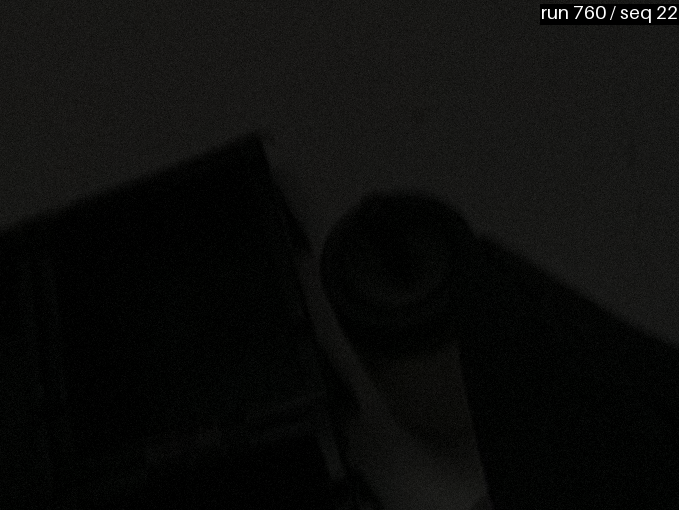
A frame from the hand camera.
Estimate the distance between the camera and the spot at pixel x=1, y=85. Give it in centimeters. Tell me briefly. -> 66.4 cm.
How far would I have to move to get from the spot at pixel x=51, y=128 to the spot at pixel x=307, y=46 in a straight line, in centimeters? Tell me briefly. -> Around 17.0 cm.
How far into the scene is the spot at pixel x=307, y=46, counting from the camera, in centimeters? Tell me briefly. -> 61.4 cm, roughly.
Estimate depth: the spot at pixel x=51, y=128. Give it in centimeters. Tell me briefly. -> 63.4 cm.
